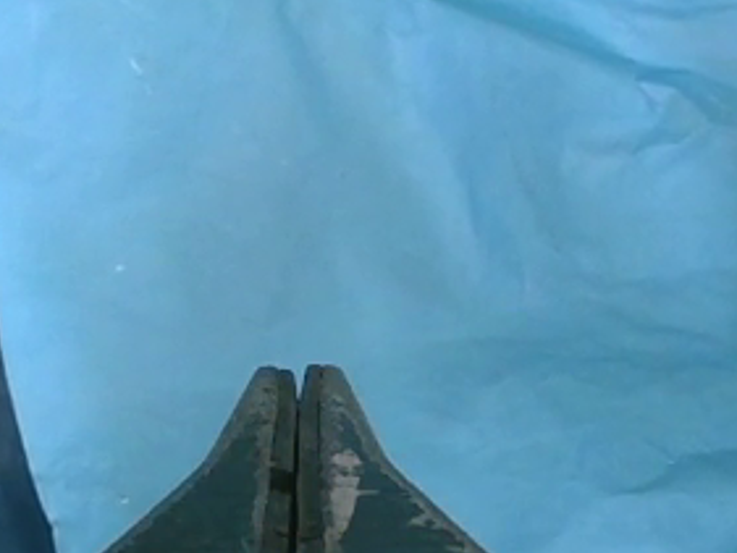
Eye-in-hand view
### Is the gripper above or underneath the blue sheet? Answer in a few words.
Above the blue sheet

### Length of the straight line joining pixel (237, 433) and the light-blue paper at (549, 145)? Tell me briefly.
The segment joining pixel (237, 433) and the light-blue paper at (549, 145) has a length of 23.9 centimeters.

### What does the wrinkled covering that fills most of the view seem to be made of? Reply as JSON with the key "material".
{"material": "paper or thin plastic"}

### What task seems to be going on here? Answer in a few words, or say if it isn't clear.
Unclear; no object is being handled

